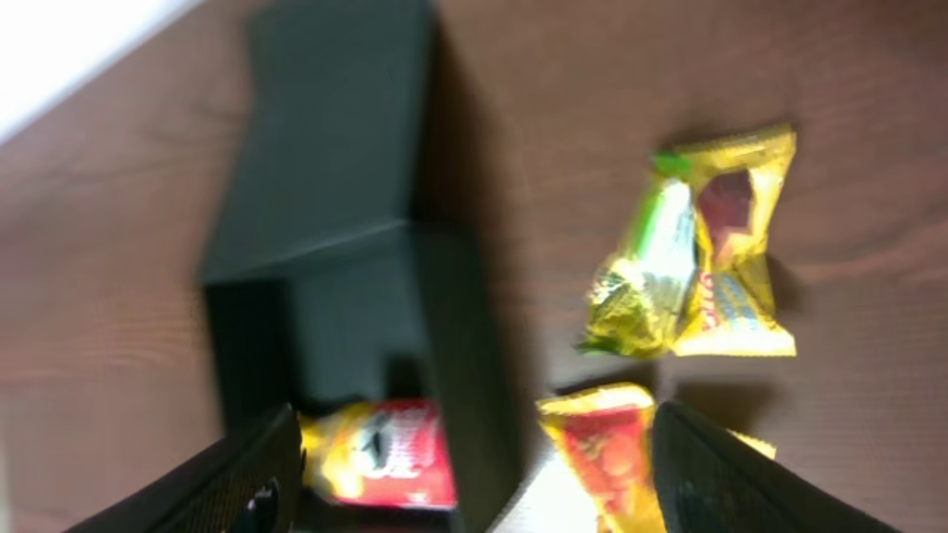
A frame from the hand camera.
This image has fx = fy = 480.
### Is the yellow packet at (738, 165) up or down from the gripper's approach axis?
Up.

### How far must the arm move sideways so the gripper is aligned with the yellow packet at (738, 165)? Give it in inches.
Right by 4.7 inches.

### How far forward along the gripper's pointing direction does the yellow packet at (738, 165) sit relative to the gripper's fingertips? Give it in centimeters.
14.3 centimeters.

